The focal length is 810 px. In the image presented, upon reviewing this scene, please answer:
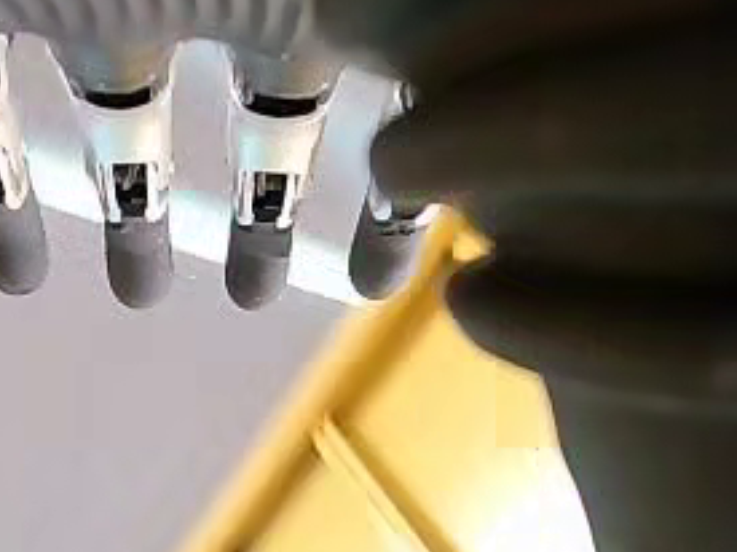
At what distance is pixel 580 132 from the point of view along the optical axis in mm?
52

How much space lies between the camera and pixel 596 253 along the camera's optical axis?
57 millimetres

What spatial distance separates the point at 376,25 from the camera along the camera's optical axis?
0.243ft

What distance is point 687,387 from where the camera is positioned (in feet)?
0.17

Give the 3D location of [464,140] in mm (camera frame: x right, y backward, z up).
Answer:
(6, -60, 9)

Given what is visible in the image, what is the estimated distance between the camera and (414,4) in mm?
68

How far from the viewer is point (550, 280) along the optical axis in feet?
0.20

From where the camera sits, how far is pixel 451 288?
0.223 ft

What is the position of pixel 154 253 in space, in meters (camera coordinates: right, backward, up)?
(-0.049, -0.182, 0.005)

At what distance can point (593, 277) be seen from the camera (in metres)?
0.06

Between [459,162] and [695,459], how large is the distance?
25 mm

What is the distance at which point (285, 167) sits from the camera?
159 mm

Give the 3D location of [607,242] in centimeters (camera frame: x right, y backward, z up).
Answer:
(1.5, -5.6, 0.2)

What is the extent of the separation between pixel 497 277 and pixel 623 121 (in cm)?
1.6
